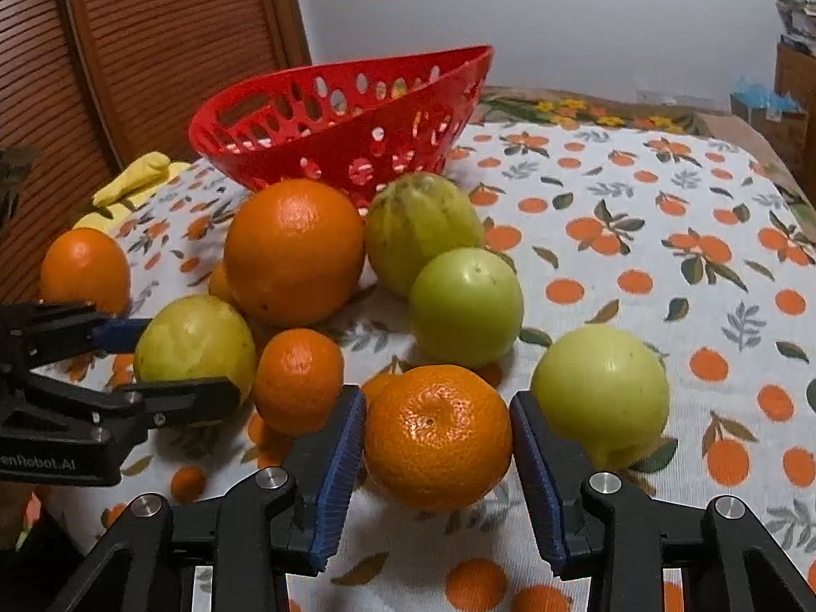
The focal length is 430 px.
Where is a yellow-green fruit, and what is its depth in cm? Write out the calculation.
Location: (418, 218)
Edge pixels: (369, 260), (465, 194)
Size in pixels = sqrt((465 - 369)**2 + (260 - 194)**2) = 116 px
Physical size ~ 5.7 cm
Distance from the camera = focal length * physical size / size in pixels = 430 * 5.7 / 116 = 21.1 cm
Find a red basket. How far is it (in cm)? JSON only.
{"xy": [352, 127], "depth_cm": 21.3}
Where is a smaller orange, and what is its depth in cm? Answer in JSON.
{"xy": [298, 383], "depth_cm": 15.7}
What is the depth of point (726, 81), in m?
1.627
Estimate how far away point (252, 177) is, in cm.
24.4
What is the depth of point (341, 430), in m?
0.098
